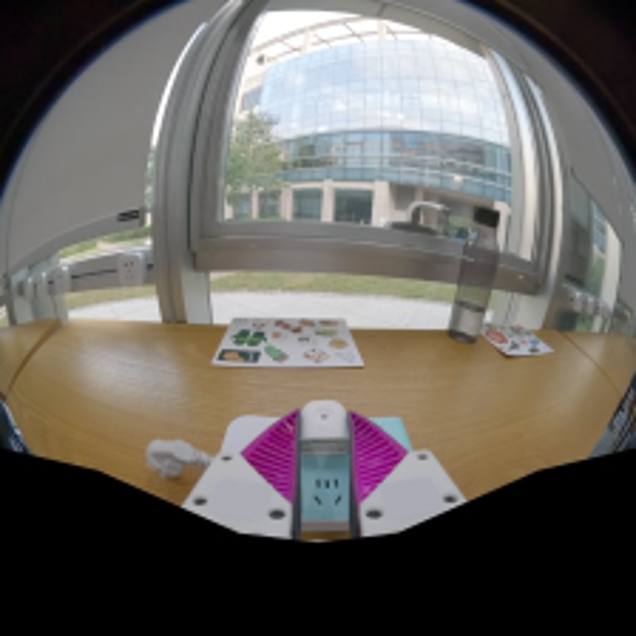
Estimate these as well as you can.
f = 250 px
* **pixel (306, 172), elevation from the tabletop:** 28 cm
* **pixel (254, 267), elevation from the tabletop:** 9 cm
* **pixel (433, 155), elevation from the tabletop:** 37 cm
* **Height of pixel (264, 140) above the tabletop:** 36 cm
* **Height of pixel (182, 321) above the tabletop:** 0 cm
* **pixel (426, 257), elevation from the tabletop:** 13 cm
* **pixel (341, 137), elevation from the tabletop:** 37 cm
